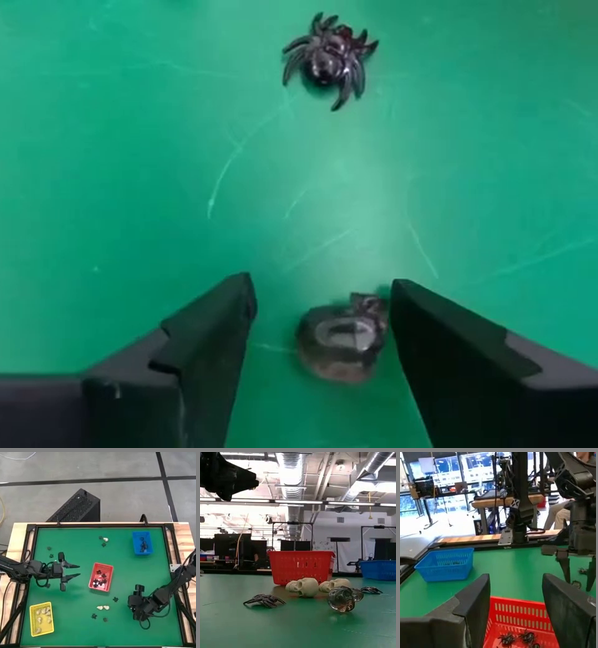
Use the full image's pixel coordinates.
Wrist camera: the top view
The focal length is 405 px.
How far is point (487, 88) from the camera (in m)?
0.123
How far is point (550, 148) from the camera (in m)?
0.119
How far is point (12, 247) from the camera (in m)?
0.100
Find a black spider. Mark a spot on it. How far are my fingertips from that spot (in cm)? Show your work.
Where the fingertips would meet: pixel (324, 294), depth ≈ 10.9 cm
Black spider: pixel (330, 56), depth ≈ 12.0 cm
Forward = object depth - fingertip depth = 12.0 - 10.9 = 1.1 cm
Right of the fingertips ≈ 0.3 cm
Down from the fingertips ≈ -6.9 cm
Distance = √(forward² + right² + down²) = √(1.1² + 0.3² + (-6.9)²) = 7.0 cm
